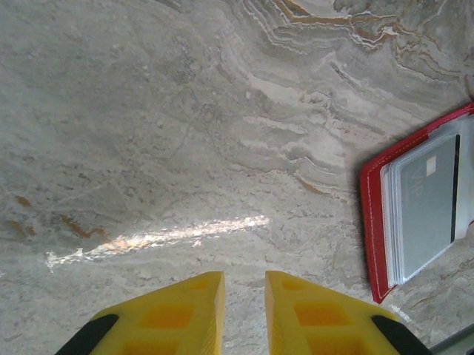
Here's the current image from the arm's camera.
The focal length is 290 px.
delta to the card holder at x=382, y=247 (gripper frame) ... right by 85 mm, down by 43 mm, forward by 73 mm
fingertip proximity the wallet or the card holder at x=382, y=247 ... card holder
